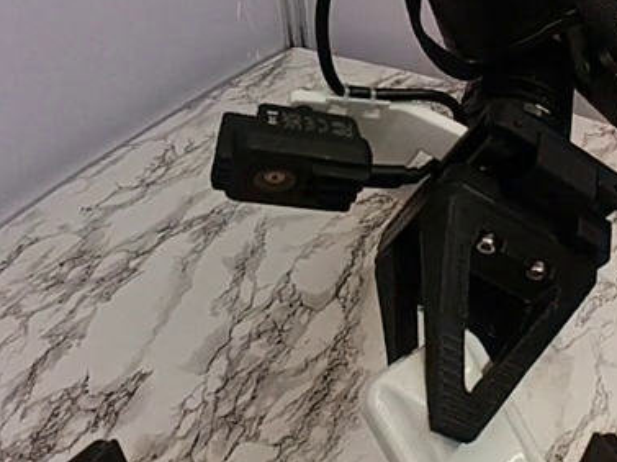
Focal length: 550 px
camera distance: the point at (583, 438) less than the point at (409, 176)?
no

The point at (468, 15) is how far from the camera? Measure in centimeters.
21.1

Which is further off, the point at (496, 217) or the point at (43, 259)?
point at (43, 259)

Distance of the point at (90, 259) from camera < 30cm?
no

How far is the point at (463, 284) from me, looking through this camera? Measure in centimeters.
17.1

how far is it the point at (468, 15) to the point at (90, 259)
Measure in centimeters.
45.2

